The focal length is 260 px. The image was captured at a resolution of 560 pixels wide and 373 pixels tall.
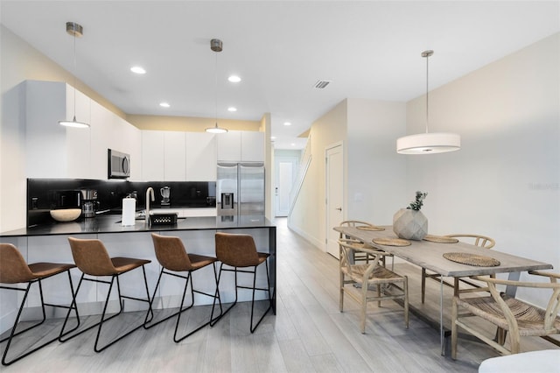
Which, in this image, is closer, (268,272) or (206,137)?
(268,272)

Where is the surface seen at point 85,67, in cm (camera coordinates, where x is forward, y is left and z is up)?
(334, 246, 150)

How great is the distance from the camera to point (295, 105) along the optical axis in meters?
5.00

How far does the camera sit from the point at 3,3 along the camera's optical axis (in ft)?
7.14

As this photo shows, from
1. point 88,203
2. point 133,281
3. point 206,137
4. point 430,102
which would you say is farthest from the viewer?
point 206,137

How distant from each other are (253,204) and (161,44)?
10.3 feet

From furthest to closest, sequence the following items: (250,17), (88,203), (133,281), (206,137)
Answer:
(206,137), (88,203), (133,281), (250,17)

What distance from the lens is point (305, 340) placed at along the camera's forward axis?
2.35 meters

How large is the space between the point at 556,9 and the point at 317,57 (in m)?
2.11

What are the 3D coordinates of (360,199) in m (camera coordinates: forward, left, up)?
(4.65, -1.43, -0.22)

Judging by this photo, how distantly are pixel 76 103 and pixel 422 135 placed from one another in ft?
12.2

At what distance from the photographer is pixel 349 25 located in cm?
250

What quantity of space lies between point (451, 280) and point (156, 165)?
5309mm

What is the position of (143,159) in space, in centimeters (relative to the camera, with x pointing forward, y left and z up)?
(504, 260, 51)

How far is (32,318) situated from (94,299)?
0.57 meters

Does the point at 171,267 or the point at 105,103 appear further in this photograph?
the point at 105,103

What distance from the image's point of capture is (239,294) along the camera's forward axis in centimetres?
308

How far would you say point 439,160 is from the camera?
4.12 m

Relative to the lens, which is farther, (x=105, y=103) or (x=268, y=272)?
(x=105, y=103)

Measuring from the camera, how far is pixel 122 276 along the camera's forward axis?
2.77 m

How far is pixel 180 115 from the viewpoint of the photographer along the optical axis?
18.4ft

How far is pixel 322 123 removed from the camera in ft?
19.0

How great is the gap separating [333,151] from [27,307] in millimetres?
4770
